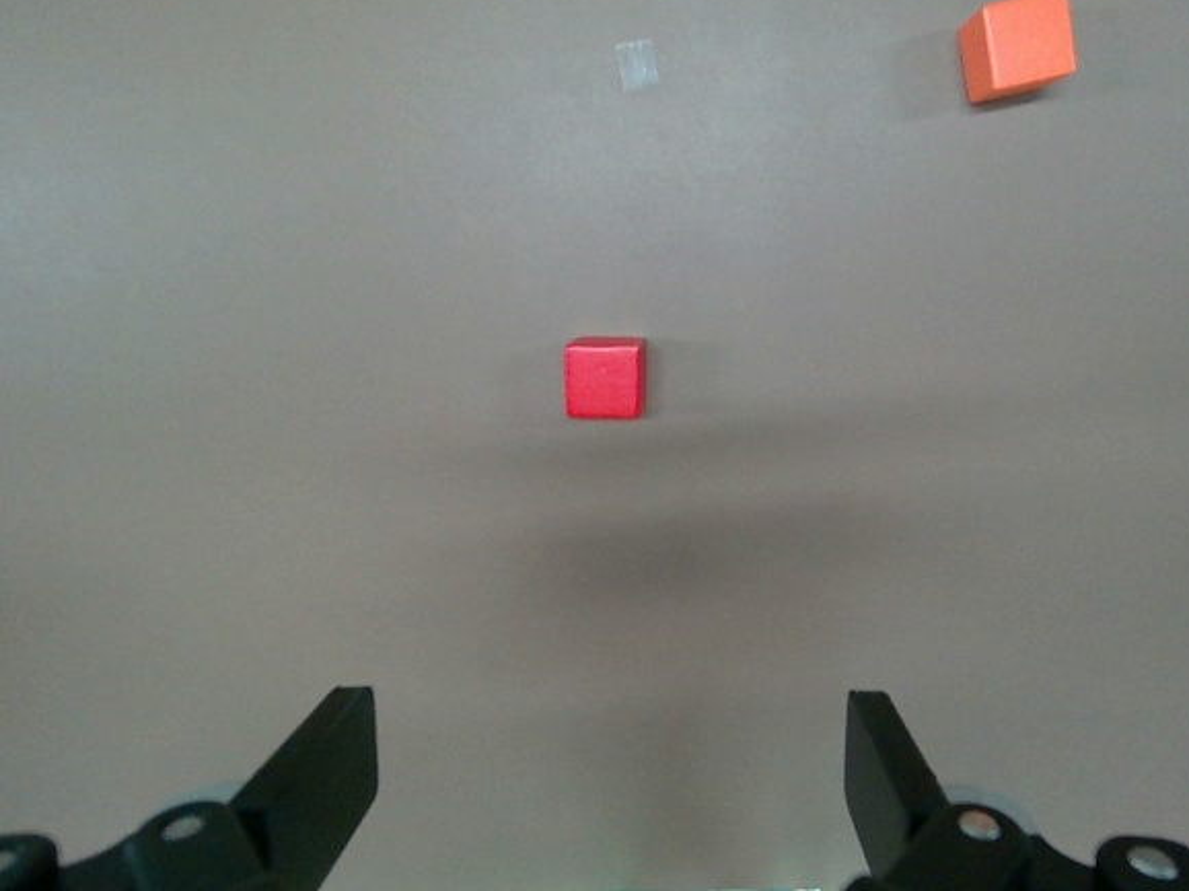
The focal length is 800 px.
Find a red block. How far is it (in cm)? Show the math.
Position in the image: (605, 377)
Endpoints: (564, 378), (644, 378)
Span in the image = 644 - 564 = 80 px
Physical span ≈ 5.2 cm
Depth = focal length * physical span / span in the image = 800 * 5.2 / 80 = 52.0 cm
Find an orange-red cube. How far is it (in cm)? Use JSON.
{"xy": [1017, 46], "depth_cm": 47.1}
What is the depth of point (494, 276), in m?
0.56
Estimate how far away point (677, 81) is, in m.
0.53
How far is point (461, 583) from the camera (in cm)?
60.6
